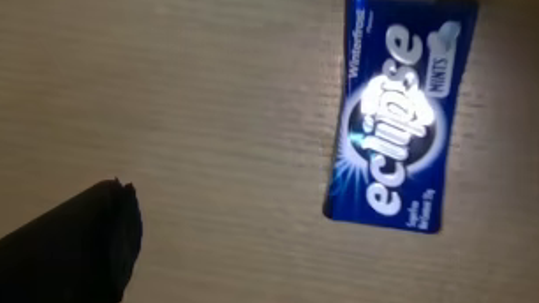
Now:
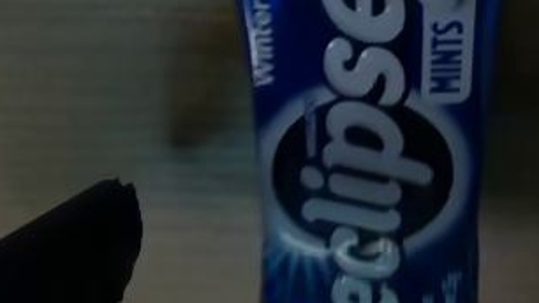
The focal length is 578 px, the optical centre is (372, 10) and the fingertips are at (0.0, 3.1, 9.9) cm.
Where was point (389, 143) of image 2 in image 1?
[407, 113]
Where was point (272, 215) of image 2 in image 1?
[344, 143]
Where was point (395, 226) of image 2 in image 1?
[404, 157]
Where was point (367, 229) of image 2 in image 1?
[390, 157]
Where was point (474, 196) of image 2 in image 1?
[446, 147]
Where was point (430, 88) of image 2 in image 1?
[429, 89]
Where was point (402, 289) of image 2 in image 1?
[403, 195]
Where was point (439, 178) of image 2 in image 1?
[428, 135]
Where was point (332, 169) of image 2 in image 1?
[378, 122]
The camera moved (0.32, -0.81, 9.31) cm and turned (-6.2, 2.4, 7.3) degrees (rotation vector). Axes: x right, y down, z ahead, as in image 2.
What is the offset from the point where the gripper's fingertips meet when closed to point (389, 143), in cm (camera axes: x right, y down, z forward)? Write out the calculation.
Match in image 1: (407, 113)
Lens distortion: small
Corrected for the turn = (407, 113) rotated by (6.2, -2.4, -7.3) degrees = (391, 46)
Parallax in y = 46 - 143 = -97 px
Pixels from centre = 46 - 10 = 36 px
Depth = (focal length * move down - pixels from centre * move ahead) / parallax = (578 * (-0.81) - 36 * 9.31) / (-97) = (-468.18 - 335.16) / (-97) = -803.34 / (-97) = 8.3 cm
Right of the camera = (x - centre x) * depth / focal length = (389 - 372) * 8.3 / 578 = 0.2 cm
Down from the camera = (y - centre y) * depth / focal length = (143 - 10) * 8.3 / 578 = 1.9 cm
From the fingertips = (right, down, depth) - fingertips = (0.2, 1.9, 8.3) - (0.0, 3.1, 9.9) = (0.2, -1.2, -1.6) cm
Would the fingertips close on that exact spot? maybe
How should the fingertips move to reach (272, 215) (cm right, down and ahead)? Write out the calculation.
Match in image 1: (344, 143)
Lens distortion: small
Corrected for the turn = (344, 143) rotated by (6.2, -2.4, -7.3) degrees = (333, 83)
Parallax in y = 83 - 215 = -132 px
Pixels from centre = 83 - 10 = 73 px
Depth = (focal length * move down - pixels from centre * move ahead) / parallax = (578 * (-0.81) - 73 * 9.31) / (-132) = (-468.18 - 679.63) / (-132) = -1147.81 / (-132) = 8.7 cm
Right of the camera = (x - centre x) * depth / focal length = (272 - 372) * 8.7 / 578 = -1.5 cm
Down from the camera = (y - centre y) * depth / focal length = (215 - 10) * 8.7 / 578 = 3.1 cm
From the fingertips = (right, down, depth) - fingertips = (-1.5, 3.1, 8.7) - (0.0, 3.1, 9.9) = (-1.5, 0.0, -1.2) cm
Would the fingertips close on that exact spot? yes
